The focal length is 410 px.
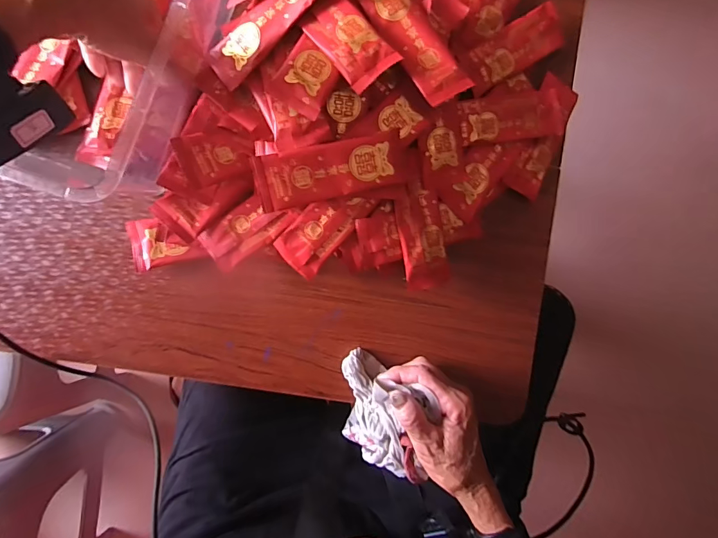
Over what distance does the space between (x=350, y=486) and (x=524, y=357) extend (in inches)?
9.04

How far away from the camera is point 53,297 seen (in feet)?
1.292

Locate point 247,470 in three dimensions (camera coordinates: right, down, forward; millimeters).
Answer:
(-118, 211, 448)

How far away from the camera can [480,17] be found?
0.408 meters

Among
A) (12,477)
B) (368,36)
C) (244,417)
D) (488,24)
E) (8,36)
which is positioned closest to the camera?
(8,36)

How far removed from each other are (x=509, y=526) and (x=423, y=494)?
0.097 metres

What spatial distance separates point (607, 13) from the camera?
1.693 metres

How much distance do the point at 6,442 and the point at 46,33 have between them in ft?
3.193

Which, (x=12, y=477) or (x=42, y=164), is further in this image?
(x=12, y=477)

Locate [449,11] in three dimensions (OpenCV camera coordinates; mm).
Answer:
(86, -245, 377)

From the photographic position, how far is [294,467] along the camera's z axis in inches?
17.89

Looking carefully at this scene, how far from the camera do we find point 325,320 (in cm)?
42.7

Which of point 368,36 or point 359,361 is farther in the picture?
point 359,361

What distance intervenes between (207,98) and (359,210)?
0.172 metres

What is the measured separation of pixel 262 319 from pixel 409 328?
152 millimetres

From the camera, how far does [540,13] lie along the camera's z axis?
1.384 feet

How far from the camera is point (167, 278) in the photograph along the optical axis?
40.4cm

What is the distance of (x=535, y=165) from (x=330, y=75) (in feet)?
0.782

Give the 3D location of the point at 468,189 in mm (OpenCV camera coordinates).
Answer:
(111, -81, 414)

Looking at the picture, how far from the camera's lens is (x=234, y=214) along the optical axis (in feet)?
1.274

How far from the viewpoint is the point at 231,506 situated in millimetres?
426

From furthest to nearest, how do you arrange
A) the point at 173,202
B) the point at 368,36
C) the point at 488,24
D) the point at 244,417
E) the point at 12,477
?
the point at 12,477 > the point at 244,417 > the point at 488,24 > the point at 173,202 > the point at 368,36

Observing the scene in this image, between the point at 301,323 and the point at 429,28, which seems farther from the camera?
the point at 301,323
